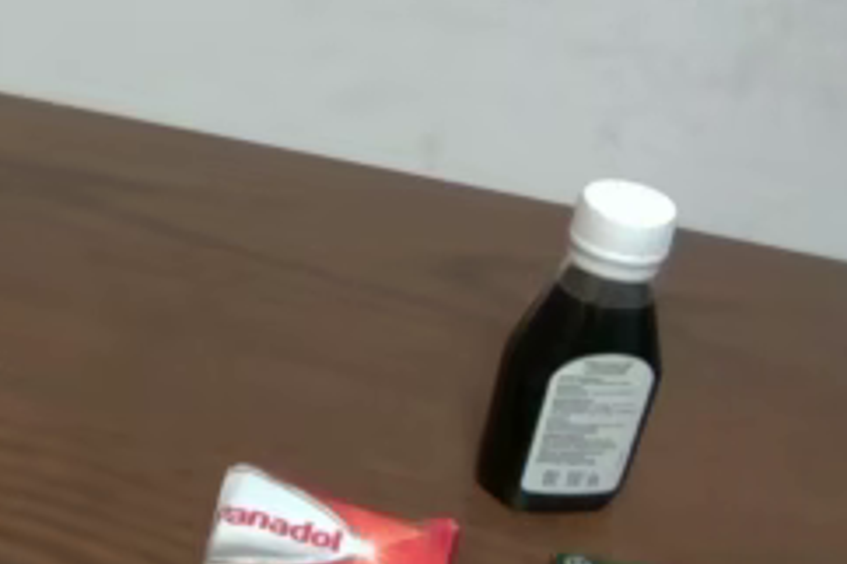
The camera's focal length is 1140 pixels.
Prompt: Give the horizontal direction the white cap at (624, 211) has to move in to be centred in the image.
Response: left

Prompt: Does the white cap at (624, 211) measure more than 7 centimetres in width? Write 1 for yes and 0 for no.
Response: 0

